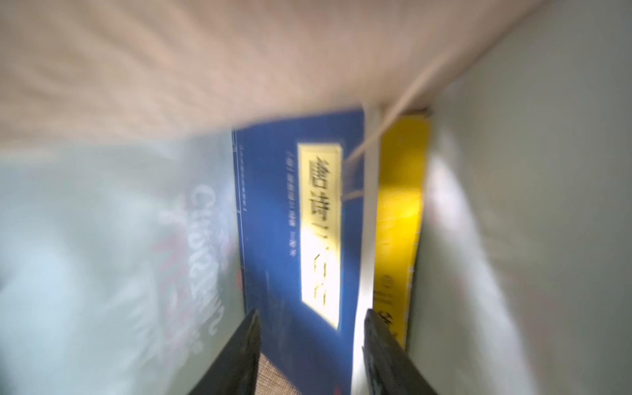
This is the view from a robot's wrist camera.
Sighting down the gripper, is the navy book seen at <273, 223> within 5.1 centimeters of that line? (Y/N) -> Y.
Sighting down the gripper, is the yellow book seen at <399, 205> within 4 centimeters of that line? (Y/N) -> N.
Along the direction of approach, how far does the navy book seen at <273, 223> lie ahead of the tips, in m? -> About 0.068 meters.
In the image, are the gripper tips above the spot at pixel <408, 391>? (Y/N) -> Y.
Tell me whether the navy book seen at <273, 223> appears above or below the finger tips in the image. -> Above.
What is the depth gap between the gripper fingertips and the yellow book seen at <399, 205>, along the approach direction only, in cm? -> About 6.9 centimeters.
